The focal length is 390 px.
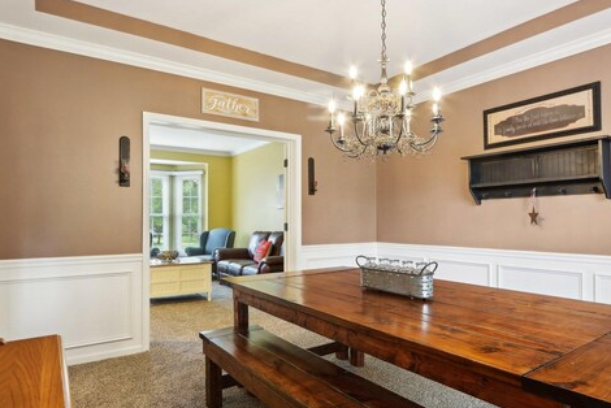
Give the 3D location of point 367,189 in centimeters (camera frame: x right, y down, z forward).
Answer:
(79, -18, 490)

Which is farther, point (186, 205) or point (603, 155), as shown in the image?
point (186, 205)

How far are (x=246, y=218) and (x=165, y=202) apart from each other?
191 centimetres

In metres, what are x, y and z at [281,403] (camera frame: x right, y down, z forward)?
(-0.10, 0.88, 1.67)

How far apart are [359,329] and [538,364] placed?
646 mm

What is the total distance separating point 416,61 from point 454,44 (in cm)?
42

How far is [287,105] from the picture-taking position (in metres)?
4.32

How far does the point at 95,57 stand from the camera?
11.0 ft

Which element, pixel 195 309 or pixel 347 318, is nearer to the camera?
pixel 347 318

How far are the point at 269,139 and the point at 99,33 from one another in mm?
1778

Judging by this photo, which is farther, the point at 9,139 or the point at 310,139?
the point at 310,139

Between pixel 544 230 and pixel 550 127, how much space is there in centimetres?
88

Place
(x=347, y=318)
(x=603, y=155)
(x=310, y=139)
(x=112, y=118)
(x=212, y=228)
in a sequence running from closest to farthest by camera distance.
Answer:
(x=347, y=318), (x=603, y=155), (x=112, y=118), (x=310, y=139), (x=212, y=228)

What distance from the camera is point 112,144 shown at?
3.41 meters

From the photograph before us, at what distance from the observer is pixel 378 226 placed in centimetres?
493

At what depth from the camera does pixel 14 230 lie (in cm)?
304

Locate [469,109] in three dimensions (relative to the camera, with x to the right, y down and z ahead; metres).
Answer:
(1.68, -0.95, 3.92)

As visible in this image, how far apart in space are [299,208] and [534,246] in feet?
7.73

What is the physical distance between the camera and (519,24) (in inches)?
123

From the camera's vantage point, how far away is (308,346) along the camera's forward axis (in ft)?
11.1

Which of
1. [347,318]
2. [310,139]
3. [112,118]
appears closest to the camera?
[347,318]

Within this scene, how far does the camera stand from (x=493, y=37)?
3337mm

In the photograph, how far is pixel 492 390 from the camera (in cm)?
107
